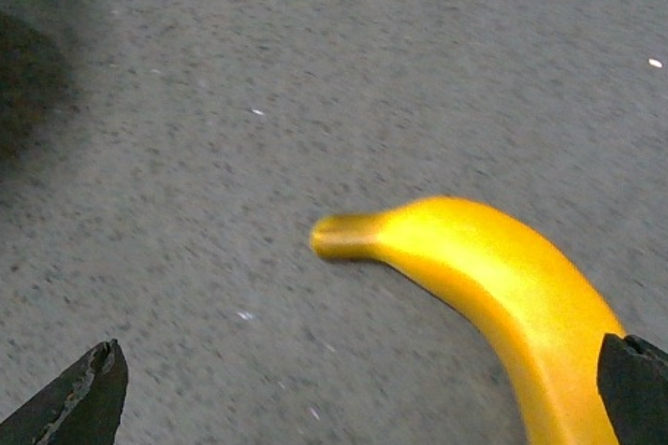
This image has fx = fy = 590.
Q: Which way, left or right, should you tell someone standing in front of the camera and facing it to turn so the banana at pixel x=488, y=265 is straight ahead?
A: Left.
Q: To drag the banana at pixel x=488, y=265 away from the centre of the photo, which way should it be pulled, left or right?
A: Right.
